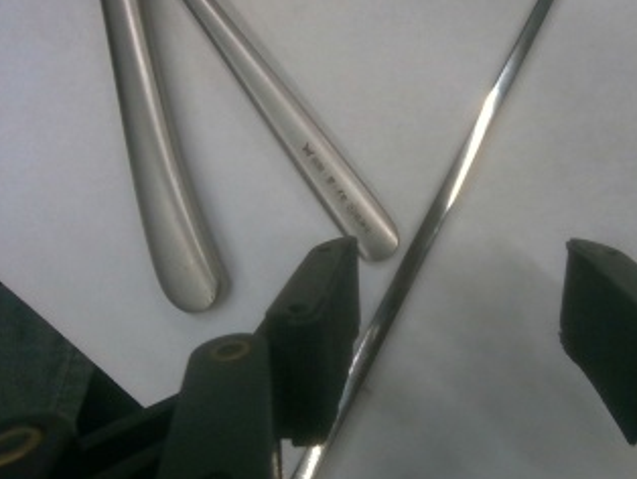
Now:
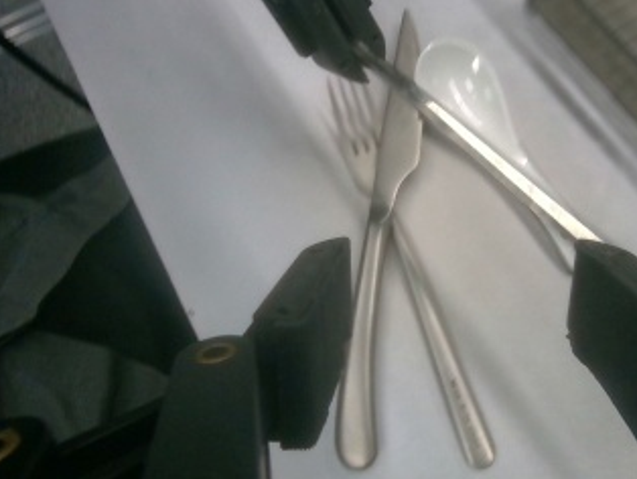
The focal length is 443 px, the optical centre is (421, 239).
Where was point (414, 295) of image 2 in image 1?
[216, 39]
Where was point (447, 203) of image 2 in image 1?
out of view
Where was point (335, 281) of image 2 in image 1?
on the gripper
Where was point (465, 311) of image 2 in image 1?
[303, 41]
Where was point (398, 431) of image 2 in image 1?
[252, 244]
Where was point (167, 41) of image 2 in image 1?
out of view
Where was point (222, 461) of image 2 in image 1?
on the gripper
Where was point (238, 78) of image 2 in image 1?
out of view
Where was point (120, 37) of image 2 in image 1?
out of view
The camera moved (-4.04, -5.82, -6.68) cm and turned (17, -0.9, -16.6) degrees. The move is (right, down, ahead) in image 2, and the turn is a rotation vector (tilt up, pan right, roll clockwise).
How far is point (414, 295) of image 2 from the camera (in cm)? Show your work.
Same point in image 1: (216, 39)
Lens distortion: small
With the camera's turn undone = (216, 39) rotated by (-17, 0.9, 16.6) degrees = (285, 139)
Parallax in y = 139 − 295 = -156 px
Pixels from centre = 139 − 239 = -100 px
Depth = (focal length × move down − pixels from centre × move ahead) / parallax = (443 × (-5.82) − (-100) × (-6.68)) / (-156) = (-2578.26 − 668) / (-156) = -3246.26 / (-156) = 20.8 cm
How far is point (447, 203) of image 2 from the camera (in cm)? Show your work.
Same point in image 1: out of view, so can't triangulate
Depth ≈ 22.2 cm
